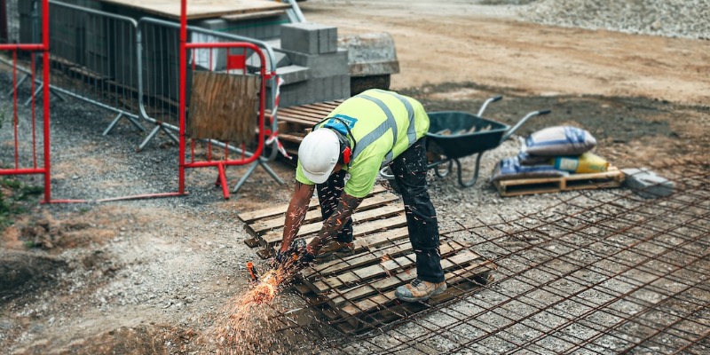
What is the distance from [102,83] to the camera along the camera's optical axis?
970cm

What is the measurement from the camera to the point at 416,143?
18.1 ft

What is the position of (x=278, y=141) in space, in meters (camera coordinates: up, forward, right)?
(0.36, 8.11, -0.76)

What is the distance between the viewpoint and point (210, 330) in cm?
535

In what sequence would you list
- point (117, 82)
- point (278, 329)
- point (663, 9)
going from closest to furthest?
1. point (278, 329)
2. point (117, 82)
3. point (663, 9)

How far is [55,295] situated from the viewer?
581 cm

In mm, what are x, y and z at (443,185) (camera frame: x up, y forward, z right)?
(-86, 8383, 904)

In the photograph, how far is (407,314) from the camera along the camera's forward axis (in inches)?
220

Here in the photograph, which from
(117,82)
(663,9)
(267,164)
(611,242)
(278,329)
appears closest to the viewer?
(278,329)

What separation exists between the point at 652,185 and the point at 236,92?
421 centimetres

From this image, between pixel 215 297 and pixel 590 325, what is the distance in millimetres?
2617

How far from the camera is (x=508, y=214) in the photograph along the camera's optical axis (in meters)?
7.75

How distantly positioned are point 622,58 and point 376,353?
38.0 ft

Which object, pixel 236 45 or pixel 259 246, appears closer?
pixel 259 246

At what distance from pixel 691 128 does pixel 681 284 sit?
190 inches

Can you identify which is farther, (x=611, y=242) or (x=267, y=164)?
(x=267, y=164)

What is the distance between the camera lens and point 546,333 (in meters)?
5.25

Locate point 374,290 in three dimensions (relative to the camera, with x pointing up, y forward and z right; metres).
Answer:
(-0.77, 5.56, 0.14)

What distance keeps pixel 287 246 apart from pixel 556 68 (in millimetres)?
10105

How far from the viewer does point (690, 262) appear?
6.54 metres

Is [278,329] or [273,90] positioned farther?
[273,90]

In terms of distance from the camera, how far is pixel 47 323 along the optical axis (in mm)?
5457

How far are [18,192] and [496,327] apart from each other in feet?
15.6
